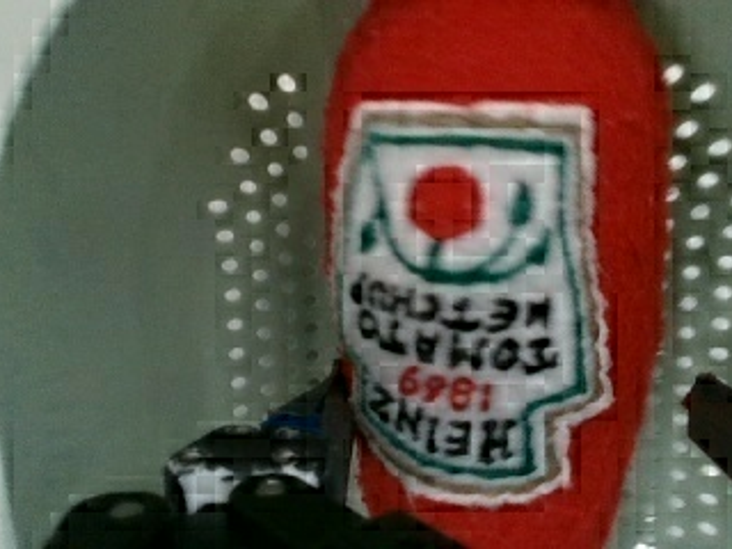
The ketchup bottle at column 492, row 264 is at a depth of thirteen centimetres.
Pixel column 300, row 97 sits deeper in the scene than pixel column 447, row 369, by four centimetres.
Pixel column 328, row 406 lies at roughly fourteen centimetres from the camera.
